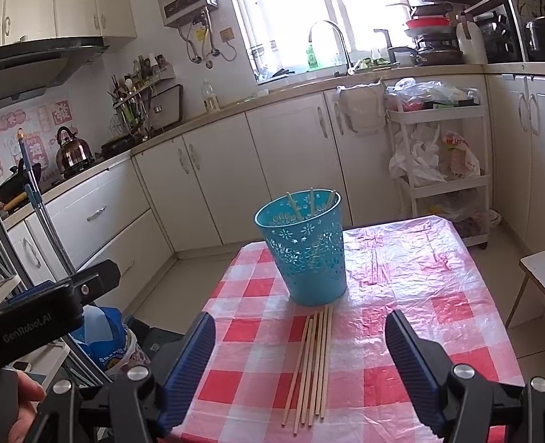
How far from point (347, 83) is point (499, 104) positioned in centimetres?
67.2

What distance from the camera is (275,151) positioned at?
1.329 meters

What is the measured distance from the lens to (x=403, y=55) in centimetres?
130.0

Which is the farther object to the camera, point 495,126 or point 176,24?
point 176,24

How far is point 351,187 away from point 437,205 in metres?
0.418

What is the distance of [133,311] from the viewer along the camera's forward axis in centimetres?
136.9

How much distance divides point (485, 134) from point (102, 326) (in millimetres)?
1522

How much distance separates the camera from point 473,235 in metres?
0.993

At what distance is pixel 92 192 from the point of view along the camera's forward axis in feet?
4.036

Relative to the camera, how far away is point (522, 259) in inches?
21.47

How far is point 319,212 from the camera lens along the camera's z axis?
1.593 ft

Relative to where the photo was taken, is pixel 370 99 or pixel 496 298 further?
pixel 370 99

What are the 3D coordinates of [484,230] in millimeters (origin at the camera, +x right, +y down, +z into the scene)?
(901, 23, 972)

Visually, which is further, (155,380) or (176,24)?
(176,24)

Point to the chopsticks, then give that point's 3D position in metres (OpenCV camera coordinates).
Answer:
[314,369], at (0.052, 0.193, 0.333)

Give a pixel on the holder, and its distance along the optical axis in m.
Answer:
(307, 249), 0.401 m

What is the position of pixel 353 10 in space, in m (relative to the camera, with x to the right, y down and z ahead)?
(0.475, -1.373, 1.406)

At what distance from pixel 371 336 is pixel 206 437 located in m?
0.262

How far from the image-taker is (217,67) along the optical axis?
5.597 feet
